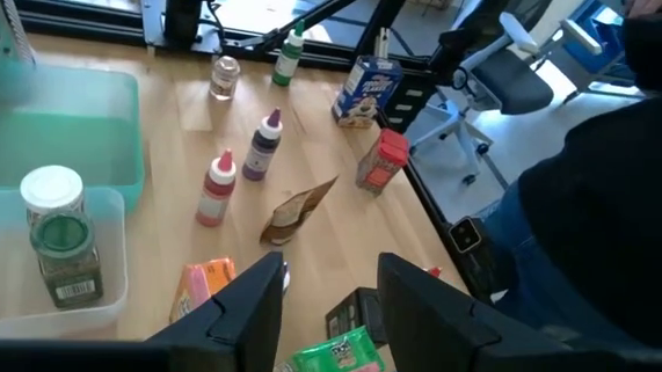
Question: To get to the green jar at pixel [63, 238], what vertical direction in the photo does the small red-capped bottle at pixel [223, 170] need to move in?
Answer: Down

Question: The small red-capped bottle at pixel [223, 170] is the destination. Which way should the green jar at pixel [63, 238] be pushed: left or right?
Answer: Right

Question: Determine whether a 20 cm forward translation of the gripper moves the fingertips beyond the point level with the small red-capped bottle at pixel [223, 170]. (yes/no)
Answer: No

